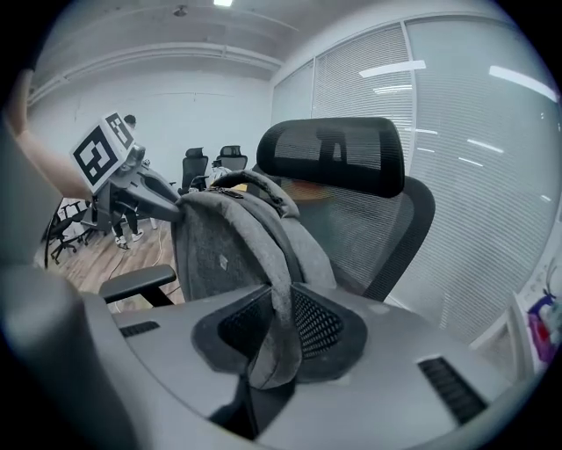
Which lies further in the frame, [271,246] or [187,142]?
[187,142]

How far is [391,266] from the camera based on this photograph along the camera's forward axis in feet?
0.735

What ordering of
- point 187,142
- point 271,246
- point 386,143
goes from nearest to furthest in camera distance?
1. point 271,246
2. point 386,143
3. point 187,142

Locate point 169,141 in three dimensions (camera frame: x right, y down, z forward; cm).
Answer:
(-194.7, -136.9, 165.1)

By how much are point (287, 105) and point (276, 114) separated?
374 millimetres

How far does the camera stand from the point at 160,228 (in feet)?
5.126

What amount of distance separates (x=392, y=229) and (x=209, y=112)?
2830 mm

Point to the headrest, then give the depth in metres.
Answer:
(338, 154), 0.265 metres

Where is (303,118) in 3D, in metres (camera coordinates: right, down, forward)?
(0.258, -1.309, 1.421)

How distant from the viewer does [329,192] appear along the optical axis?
0.312m

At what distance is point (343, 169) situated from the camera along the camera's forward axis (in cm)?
26.4

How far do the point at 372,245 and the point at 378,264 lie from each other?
0.141 ft

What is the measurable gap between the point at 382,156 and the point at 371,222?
0.448 feet

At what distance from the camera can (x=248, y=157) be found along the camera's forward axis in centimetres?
227.8

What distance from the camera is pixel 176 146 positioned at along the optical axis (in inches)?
68.34

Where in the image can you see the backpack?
[233,246]

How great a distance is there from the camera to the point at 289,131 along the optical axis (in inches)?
12.64

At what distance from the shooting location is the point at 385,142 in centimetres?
18.6

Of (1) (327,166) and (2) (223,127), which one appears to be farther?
(2) (223,127)
